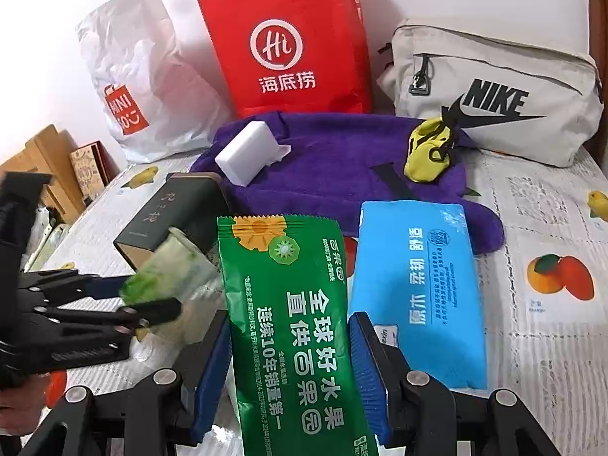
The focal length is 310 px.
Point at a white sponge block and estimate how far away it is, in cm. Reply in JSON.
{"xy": [255, 148], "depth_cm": 38.9}
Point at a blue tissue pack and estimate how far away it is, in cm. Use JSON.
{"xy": [416, 285], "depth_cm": 17.9}
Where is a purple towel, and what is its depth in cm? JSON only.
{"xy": [325, 177], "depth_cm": 38.0}
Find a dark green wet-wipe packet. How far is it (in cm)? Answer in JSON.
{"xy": [305, 431], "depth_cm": 10.1}
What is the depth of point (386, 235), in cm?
21.6
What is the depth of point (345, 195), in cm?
34.5
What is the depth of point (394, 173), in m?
0.35
